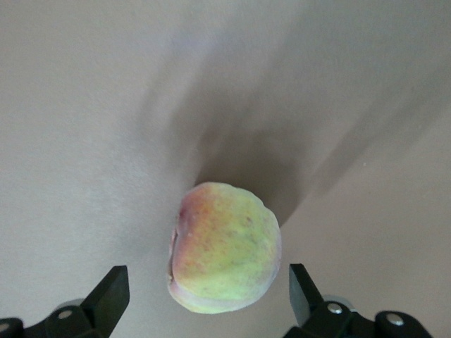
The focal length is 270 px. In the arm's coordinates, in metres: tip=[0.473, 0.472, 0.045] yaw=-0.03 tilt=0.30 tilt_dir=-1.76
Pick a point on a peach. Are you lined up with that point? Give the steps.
Peach: pixel (224, 247)
Where the gripper would land: (209, 269)
Error right in the image ≈ 0.010 m
Error up in the image ≈ 0.029 m
Image right, in the arm's axes = (cos(yaw), sin(yaw)) = (cos(-0.03), sin(-0.03)) = (1.000, -0.030)
Image up, in the arm's axes = (-sin(yaw), cos(yaw)) = (0.030, 1.000)
Move = error right × image right + error up × image up = 0.010 × (1.000, -0.030) + 0.029 × (0.030, 1.000) = (0.011, 0.029) m
Goal = tip + move = (0.473, 0.472) + (0.011, 0.029) = (0.484, 0.501) m
Length of the move = √(0.011² + 0.029²) = 0.031 m
Lined up (within 0.02 m)? 0.031 ≥ 0.02, so no
